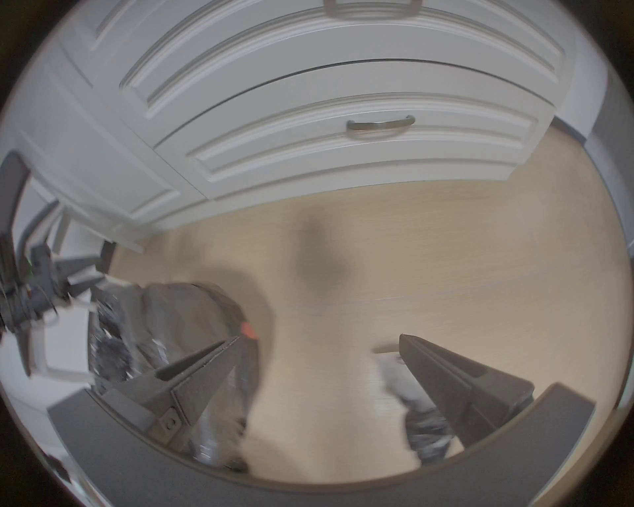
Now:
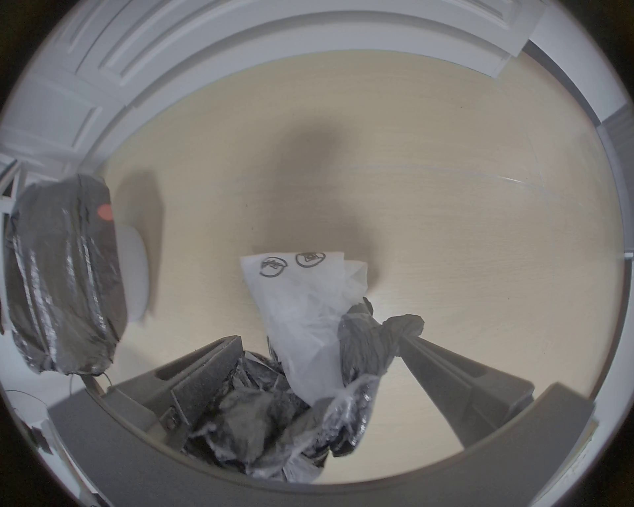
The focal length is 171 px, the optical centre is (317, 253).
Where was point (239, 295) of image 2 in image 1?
[367, 379]
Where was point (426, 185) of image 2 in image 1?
[473, 297]
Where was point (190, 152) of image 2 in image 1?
[304, 267]
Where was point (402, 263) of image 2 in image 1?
[463, 346]
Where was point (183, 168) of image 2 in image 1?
[299, 281]
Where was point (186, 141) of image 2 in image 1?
[295, 254]
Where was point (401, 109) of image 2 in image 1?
[455, 242]
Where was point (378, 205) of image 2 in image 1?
[449, 315]
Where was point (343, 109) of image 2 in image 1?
[422, 247]
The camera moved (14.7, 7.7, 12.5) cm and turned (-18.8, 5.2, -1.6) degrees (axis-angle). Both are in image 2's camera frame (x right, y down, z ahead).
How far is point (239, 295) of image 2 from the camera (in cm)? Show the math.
Match in image 1: (367, 379)
Lens distortion: too large to triangulate
Depth ≈ 18.7 cm
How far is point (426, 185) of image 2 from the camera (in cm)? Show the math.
Match in image 1: (473, 297)
Lens distortion: too large to triangulate
Depth ≈ 16.2 cm
